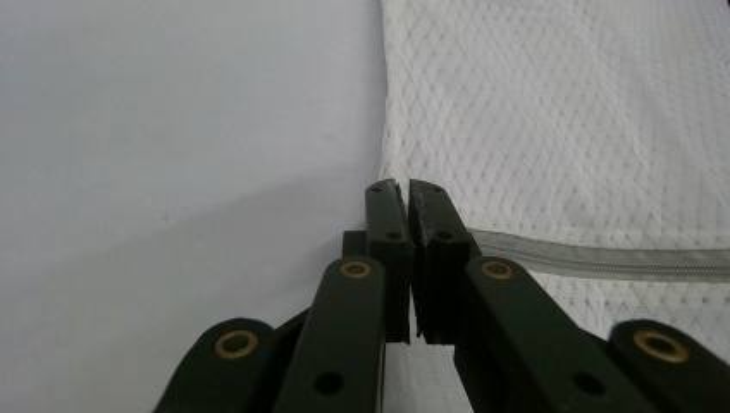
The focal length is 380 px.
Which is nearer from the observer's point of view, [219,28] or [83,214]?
[83,214]

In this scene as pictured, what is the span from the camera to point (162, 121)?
11.3 centimetres

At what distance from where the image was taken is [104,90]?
0.110 m

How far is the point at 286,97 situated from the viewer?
0.130 m

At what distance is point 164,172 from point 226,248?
0.094 ft

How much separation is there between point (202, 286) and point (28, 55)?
83mm

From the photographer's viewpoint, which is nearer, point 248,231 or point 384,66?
point 248,231

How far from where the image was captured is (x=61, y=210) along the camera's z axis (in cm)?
9.7

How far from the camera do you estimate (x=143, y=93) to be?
0.372 feet

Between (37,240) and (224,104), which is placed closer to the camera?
(37,240)

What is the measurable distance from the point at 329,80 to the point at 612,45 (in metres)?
0.181

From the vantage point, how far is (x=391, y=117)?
14.0 centimetres

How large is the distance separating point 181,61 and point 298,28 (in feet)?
0.147

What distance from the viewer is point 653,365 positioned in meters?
0.056

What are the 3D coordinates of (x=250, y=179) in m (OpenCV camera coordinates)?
(-0.036, -0.008, 0.117)

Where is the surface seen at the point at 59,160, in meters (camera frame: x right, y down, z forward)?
(-0.083, -0.012, 0.100)

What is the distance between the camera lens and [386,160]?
0.421ft
